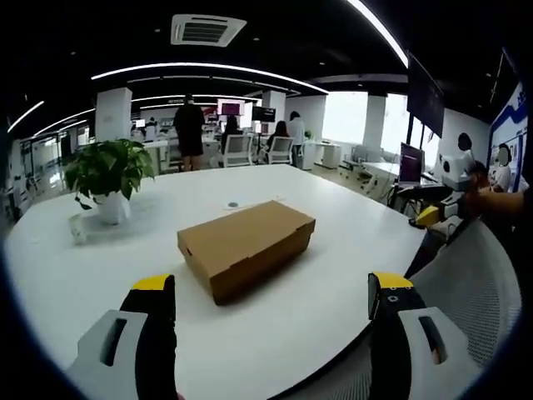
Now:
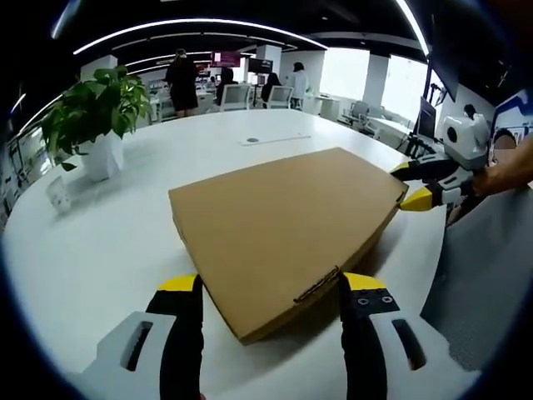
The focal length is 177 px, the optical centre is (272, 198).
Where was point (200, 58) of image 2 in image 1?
[209, 101]
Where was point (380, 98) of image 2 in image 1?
[379, 140]
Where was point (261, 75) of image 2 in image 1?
[264, 123]
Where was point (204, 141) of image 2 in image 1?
[195, 202]
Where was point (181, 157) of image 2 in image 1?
[175, 216]
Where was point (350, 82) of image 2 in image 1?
[350, 126]
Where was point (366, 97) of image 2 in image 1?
[366, 139]
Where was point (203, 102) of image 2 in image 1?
[208, 149]
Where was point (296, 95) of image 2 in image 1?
[297, 142]
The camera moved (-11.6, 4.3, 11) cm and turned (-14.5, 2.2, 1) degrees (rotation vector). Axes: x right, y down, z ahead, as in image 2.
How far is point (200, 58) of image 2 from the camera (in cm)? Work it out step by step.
Same point in image 1: (209, 101)
Lens distortion: too large to triangulate
Depth ≈ 456.0 cm
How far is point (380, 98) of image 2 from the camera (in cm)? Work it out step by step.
Same point in image 1: (379, 140)
Lens distortion: too large to triangulate
Depth ≈ 363.5 cm
